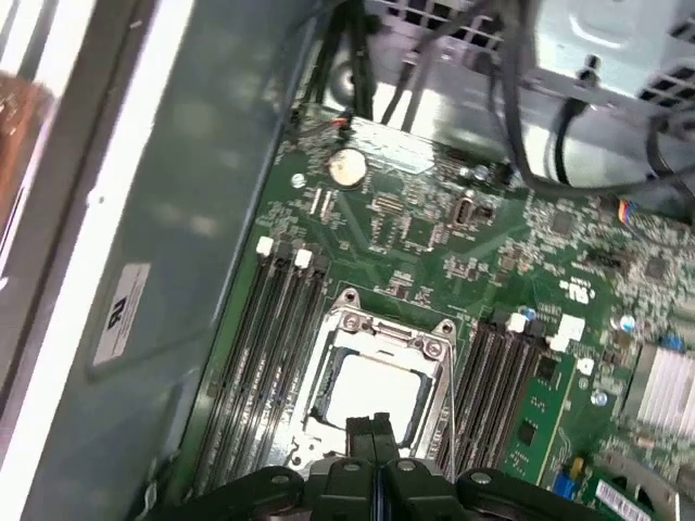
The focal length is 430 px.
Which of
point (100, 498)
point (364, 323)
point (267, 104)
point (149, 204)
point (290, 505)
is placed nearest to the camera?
point (290, 505)

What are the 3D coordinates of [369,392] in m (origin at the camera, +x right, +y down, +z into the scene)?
(0.013, 0.067, 0.226)

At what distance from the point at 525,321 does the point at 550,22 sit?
0.445ft

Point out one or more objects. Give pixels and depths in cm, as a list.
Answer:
- cpu [375,392]: 22.6 cm
- case wall [186,240]: 15.7 cm

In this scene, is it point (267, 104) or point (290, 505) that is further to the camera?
point (267, 104)

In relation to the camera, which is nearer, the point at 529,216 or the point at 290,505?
the point at 290,505

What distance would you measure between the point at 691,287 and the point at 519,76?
6.56 inches

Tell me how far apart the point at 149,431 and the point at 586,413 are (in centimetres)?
22.5

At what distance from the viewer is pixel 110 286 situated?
0.113 m

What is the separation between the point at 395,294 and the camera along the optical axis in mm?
236

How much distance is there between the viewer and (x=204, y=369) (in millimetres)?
238

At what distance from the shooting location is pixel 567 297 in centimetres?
23.7

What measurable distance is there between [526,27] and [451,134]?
0.090m

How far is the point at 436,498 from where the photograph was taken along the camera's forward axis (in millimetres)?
93

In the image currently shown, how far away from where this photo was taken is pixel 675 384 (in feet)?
0.747

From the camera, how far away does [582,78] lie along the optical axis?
0.516 ft

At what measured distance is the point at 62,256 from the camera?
0.085 m

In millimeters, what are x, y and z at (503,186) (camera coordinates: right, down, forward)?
(88, -44, 238)
